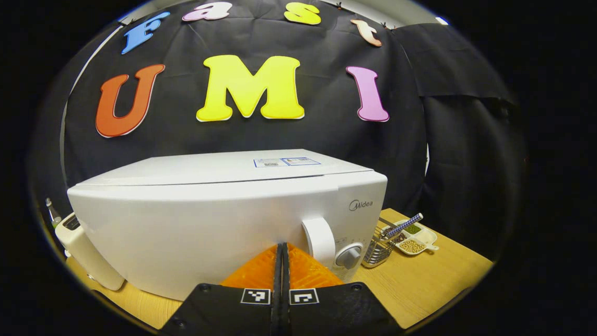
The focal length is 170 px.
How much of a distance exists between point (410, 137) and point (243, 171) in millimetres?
802

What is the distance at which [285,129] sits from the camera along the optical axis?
1.656ft

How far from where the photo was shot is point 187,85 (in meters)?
0.368

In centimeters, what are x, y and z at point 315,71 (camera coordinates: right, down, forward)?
(6.9, -39.8, 51.1)

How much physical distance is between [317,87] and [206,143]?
1.383ft

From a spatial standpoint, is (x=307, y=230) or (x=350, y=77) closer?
(x=307, y=230)

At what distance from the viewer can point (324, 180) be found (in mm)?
141

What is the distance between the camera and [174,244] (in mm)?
97

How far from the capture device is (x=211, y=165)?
0.188 metres

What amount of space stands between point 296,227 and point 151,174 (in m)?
0.171

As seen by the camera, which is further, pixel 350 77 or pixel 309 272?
pixel 350 77

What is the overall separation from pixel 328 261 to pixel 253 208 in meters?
0.081

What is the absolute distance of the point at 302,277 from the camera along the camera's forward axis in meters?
0.084

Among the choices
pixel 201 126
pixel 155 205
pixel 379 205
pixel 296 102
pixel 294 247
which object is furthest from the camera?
pixel 296 102

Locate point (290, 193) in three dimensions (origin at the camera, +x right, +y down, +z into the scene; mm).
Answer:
(-6, 21, 121)

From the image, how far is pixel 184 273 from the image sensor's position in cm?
10.4

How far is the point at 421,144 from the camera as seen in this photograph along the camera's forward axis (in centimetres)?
68.4

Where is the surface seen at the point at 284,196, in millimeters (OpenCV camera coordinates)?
(-10, 24, 120)

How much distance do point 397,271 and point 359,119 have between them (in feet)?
1.844

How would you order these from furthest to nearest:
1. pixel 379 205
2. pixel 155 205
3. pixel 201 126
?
pixel 201 126
pixel 379 205
pixel 155 205

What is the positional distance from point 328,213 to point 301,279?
6.9cm

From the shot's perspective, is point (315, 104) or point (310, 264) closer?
point (310, 264)

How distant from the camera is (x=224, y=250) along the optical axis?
0.113 metres
